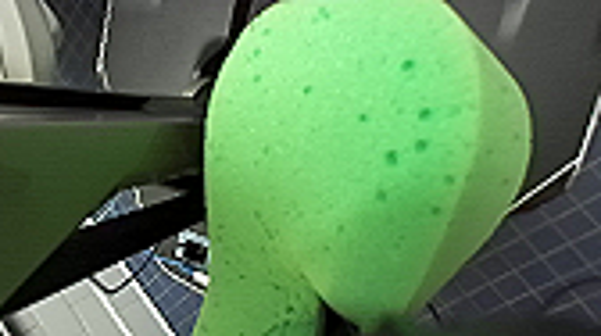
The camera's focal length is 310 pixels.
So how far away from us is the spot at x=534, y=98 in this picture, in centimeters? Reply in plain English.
Roughly 32.7 cm.

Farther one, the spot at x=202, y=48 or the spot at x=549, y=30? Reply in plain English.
Farther: the spot at x=202, y=48

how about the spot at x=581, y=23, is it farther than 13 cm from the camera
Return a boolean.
True

